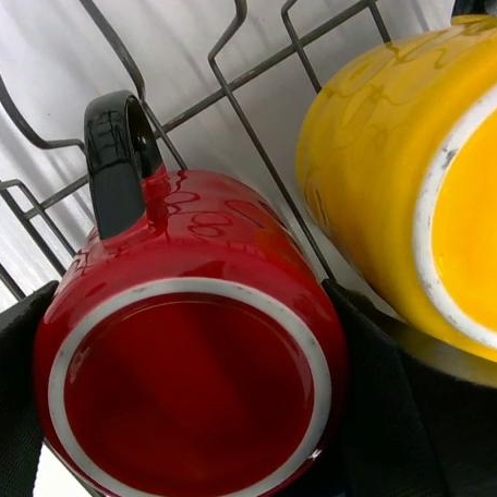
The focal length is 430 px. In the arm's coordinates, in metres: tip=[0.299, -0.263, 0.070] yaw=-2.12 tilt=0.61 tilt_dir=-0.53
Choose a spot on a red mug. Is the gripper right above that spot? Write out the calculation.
Red mug: at (191, 361)
Where the gripper would land: (191, 290)
Error right in the image ~ 0.002 m
Error up in the image ~ 0.003 m
Image right, in the arm's axes = (cos(yaw), sin(yaw)) = (cos(-2.12), sin(-2.12)) = (-0.522, -0.853)
Image up, in the arm's axes = (-sin(yaw), cos(yaw)) = (0.853, -0.522)
Move = error right * image right + error up * image up = 0.002 * (-0.522, -0.853) + 0.003 * (0.853, -0.522) = (0.002, -0.003) m
Target = tip + move = (0.299, -0.263) + (0.002, -0.003) = (0.301, -0.266) m
Length of the move = sqrt(0.002**2 + (-0.003)**2) = 0.004 m
Lined up (within 0.02 m)? 0.004 < 0.02, so yes
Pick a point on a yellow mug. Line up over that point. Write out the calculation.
Yellow mug: at (419, 153)
Where the gripper would land: (191, 290)
Error right in the image ~ 0.049 m
Error up in the image ~ 0.051 m
Image right, in the arm's axes = (cos(yaw), sin(yaw)) = (cos(-2.12), sin(-2.12)) = (-0.522, -0.853)
Image up, in the arm's axes = (-sin(yaw), cos(yaw)) = (0.853, -0.522)
Move = error right * image right + error up * image up = 0.049 * (-0.522, -0.853) + 0.051 * (0.853, -0.522) = (0.018, -0.068) m
Target = tip + move = (0.299, -0.263) + (0.018, -0.068) = (0.317, -0.331) m
Length of the move = sqrt(0.018**2 + (-0.068)**2) = 0.070 m
Lined up already (within 0.02 m)? 0.070 >= 0.02, so no
